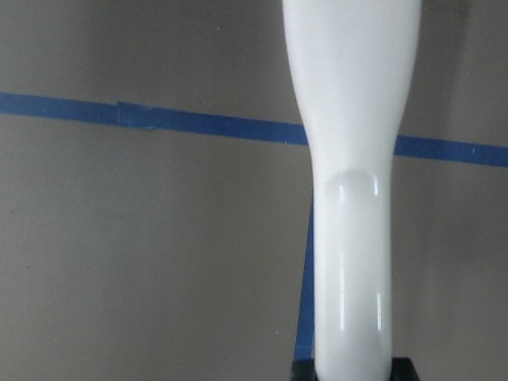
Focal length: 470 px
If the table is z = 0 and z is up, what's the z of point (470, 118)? 0.0 in
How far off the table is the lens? 8.9 in
